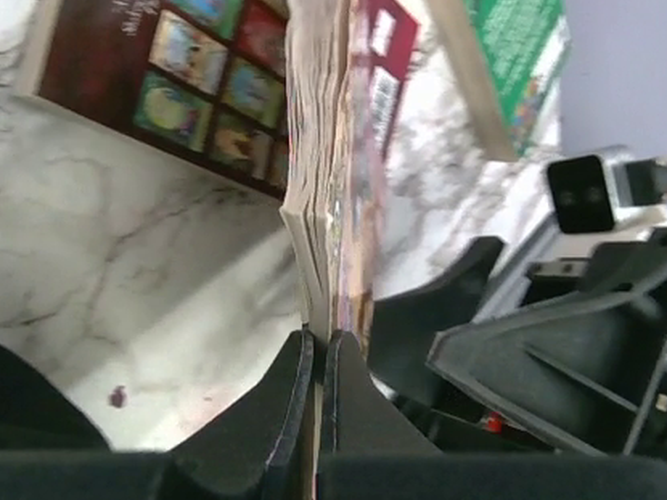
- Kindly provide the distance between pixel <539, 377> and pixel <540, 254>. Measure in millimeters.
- 380 millimeters
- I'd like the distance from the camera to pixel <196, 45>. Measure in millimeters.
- 249 millimeters
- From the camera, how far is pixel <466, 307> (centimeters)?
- 32.9 centimeters
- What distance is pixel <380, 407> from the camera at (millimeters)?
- 96 millimeters
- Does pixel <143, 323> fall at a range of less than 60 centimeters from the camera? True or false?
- true
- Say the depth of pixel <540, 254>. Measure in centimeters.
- 57.9 centimeters
